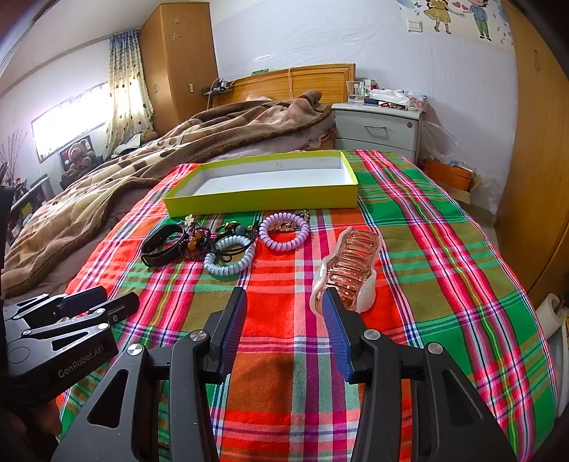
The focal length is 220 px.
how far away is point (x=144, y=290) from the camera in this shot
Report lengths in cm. 19.4
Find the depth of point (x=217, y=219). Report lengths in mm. 286
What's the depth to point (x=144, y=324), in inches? 6.3
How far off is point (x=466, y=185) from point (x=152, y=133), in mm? 2828
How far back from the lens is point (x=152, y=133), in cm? 194.8
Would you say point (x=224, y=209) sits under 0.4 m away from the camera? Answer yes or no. yes
